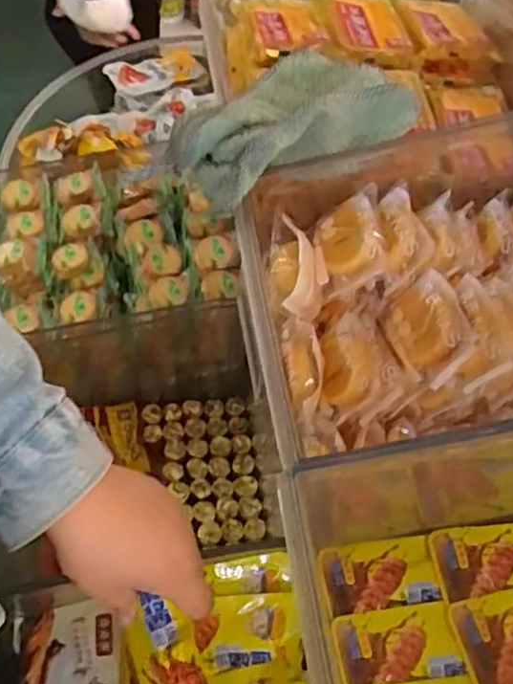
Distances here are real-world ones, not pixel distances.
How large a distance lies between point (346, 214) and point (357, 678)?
361mm

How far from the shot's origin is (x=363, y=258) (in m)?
0.53

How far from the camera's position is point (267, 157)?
50.0 cm

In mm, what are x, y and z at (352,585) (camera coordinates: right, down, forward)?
(78, 197, 532)

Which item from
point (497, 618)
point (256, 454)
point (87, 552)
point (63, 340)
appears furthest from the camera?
point (256, 454)

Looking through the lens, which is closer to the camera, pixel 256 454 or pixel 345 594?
pixel 345 594

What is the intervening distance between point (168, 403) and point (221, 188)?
14.35 inches

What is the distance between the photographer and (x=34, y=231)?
29.28 inches

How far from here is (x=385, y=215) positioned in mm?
544

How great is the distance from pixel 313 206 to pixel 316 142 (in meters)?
0.08

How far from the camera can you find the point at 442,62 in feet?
2.22

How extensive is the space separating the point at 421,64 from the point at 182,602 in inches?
21.34

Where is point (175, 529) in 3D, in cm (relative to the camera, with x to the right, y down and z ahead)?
(-5.1, 11.7, 40.6)

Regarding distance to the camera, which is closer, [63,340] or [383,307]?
[383,307]

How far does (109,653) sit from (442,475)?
0.32 m

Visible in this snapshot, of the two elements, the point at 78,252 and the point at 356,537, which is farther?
the point at 78,252

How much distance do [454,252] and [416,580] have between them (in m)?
0.26

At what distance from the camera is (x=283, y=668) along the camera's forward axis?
1.719ft

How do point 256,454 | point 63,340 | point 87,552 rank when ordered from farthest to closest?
point 256,454, point 63,340, point 87,552

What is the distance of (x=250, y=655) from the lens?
526 mm

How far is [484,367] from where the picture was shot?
50.7 cm

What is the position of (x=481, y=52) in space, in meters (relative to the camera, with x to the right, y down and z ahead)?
(0.214, -0.275, 0.665)

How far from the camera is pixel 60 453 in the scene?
0.37 m
